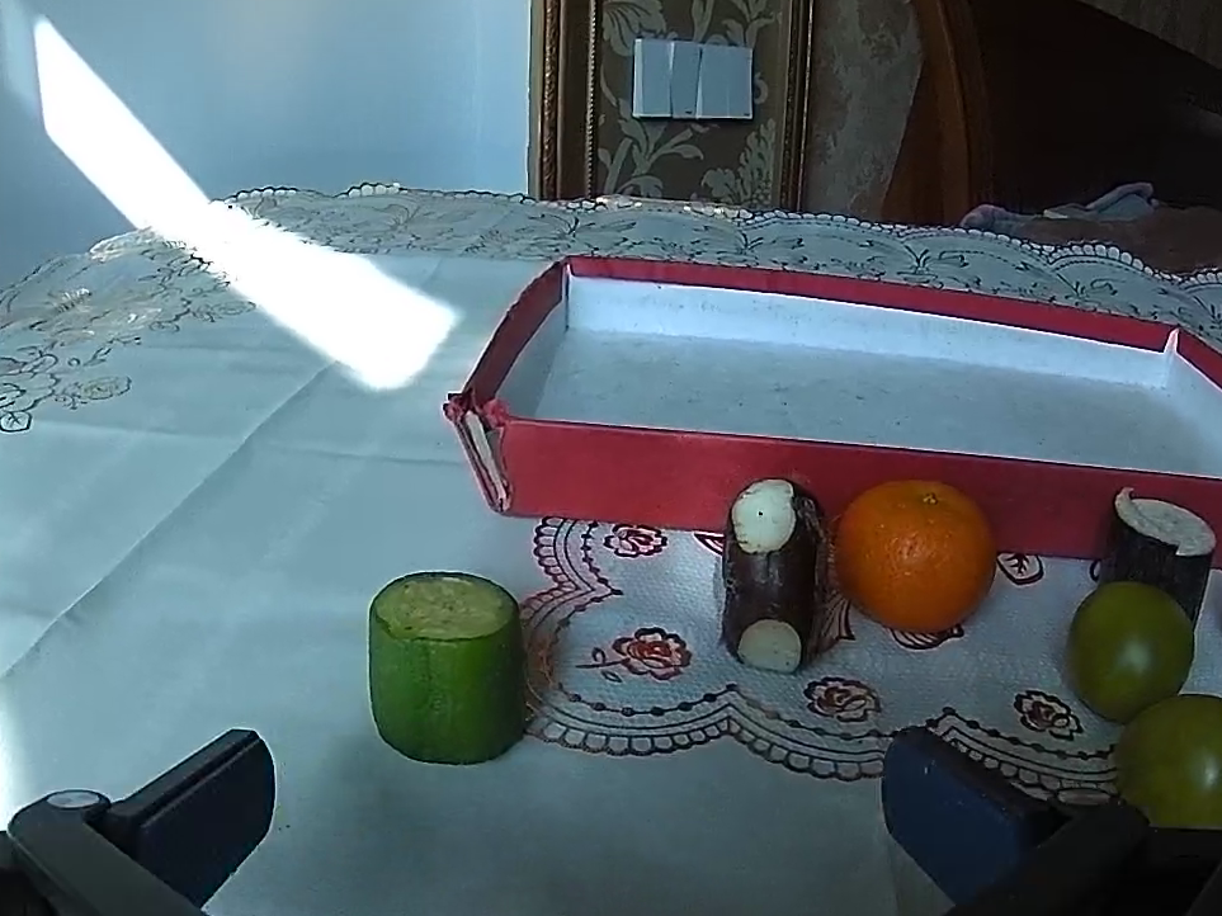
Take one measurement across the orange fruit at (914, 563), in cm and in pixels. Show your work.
Physical span ≈ 3.9 cm
Opposite edges: (914, 481), (914, 632)
Span in the image = 632 - 481 = 151 px
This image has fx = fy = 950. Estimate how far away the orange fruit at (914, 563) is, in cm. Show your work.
Depth = focal length · physical span / span in the image = 950 · 3.9 / 151 = 24.5 cm
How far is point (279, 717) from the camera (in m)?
0.198
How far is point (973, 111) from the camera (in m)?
1.183
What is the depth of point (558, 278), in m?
0.411
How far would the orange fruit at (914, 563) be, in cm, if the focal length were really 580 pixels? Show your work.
Depth = focal length · physical span / span in the image = 580 · 3.9 / 151 = 15.0 cm
